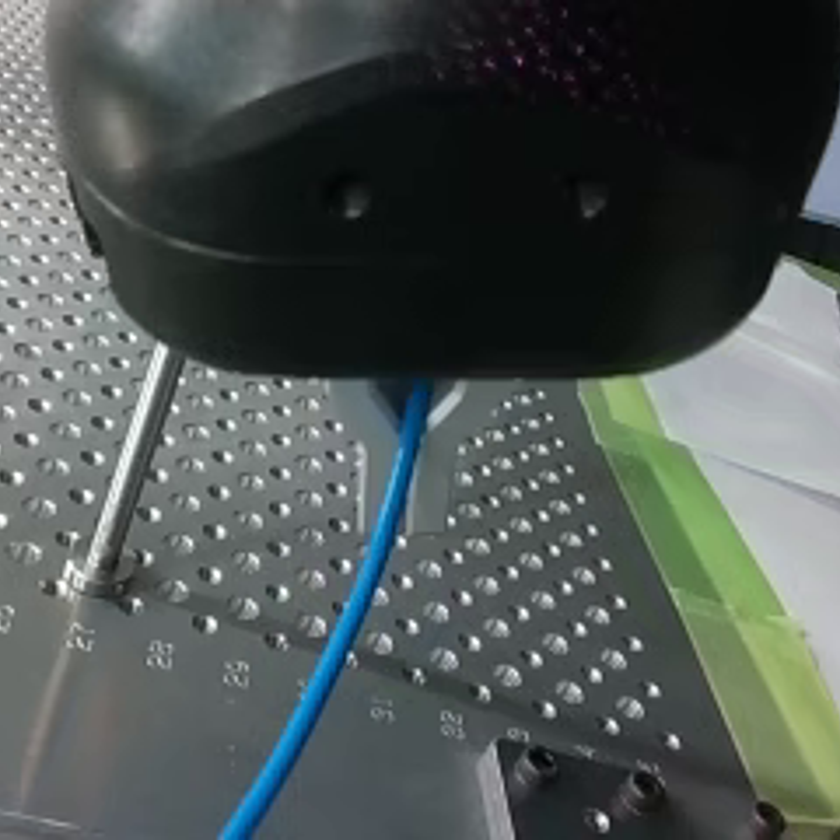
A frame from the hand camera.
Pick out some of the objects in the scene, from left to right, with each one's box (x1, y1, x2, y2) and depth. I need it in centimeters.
- metal rod: [66, 343, 186, 595]; 27.4 cm
- black bolt: [508, 746, 560, 802]; 26.4 cm
- black bolt: [620, 770, 665, 816]; 27.1 cm

